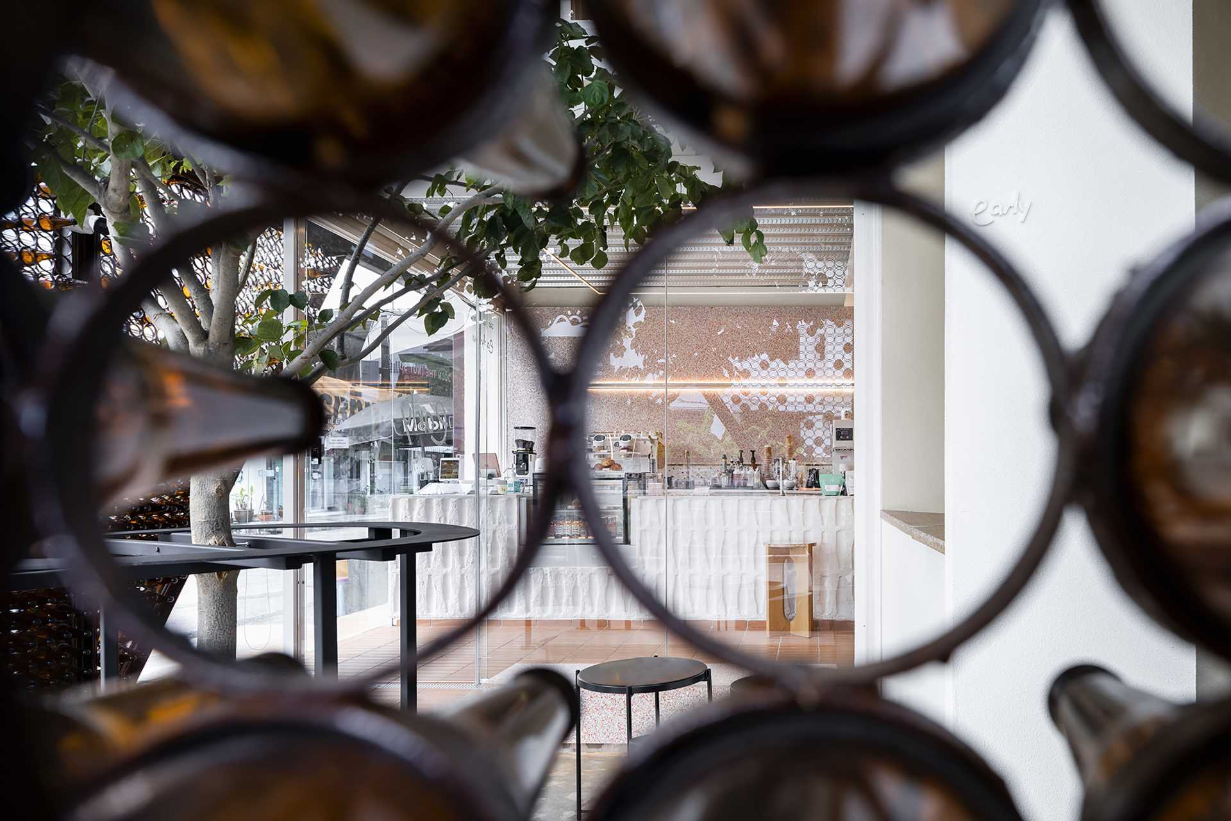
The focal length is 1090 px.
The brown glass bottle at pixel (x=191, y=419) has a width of 6 cm.
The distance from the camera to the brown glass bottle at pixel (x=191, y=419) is 54 cm.
